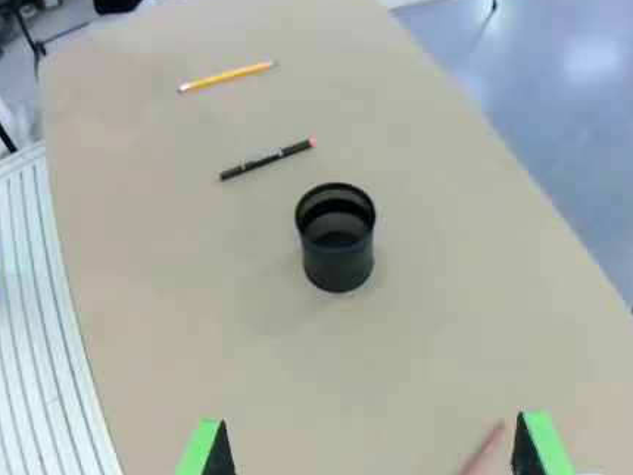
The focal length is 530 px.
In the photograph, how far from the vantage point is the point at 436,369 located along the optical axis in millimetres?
548

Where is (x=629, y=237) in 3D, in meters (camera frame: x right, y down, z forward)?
(1.108, -0.017, 1.676)

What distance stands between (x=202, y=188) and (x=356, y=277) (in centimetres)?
24.8

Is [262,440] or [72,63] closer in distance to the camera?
[262,440]

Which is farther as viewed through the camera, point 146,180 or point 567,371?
point 146,180

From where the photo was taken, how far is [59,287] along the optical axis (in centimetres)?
78.5

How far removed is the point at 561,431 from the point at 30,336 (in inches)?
29.70

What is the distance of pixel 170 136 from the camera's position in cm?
74.6

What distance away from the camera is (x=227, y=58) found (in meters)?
0.83

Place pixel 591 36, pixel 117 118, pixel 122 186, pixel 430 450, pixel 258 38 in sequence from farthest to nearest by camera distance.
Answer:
pixel 591 36 → pixel 258 38 → pixel 117 118 → pixel 122 186 → pixel 430 450

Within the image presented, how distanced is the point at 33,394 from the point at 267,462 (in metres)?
0.42

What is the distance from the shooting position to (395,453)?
50.5cm

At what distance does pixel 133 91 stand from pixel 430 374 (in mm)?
619

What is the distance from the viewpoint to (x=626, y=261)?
1630 mm

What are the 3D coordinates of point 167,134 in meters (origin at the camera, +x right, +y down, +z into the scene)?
(-0.218, -0.151, 0.749)

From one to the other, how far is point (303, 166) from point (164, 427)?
0.37 m

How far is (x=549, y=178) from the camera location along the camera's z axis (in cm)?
182.8

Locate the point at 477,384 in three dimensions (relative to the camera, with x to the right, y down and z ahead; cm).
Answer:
(17.1, 15.6, 53.4)

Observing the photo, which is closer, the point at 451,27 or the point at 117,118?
the point at 117,118

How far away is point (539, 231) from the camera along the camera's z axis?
2.052 ft

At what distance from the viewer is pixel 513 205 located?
648 millimetres

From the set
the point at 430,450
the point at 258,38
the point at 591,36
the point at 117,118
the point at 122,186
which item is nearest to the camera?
the point at 430,450

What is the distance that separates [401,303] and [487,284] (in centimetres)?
10.6
